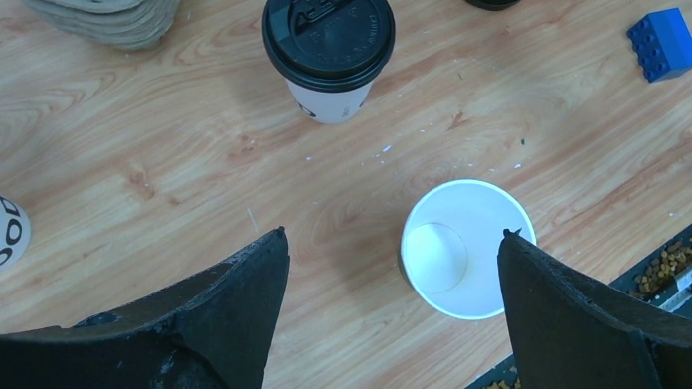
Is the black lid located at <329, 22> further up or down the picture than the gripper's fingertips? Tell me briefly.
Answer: In the picture, the black lid located at <329, 22> appears further up.
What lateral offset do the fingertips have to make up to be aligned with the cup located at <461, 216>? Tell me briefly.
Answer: Around 5.2 cm to the right.
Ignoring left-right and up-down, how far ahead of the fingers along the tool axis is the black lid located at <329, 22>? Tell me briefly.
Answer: 18.5 cm from the fingertips.
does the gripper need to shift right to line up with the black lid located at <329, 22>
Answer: No
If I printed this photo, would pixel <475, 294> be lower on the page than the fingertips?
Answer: Yes.
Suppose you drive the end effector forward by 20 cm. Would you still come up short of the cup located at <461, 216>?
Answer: No
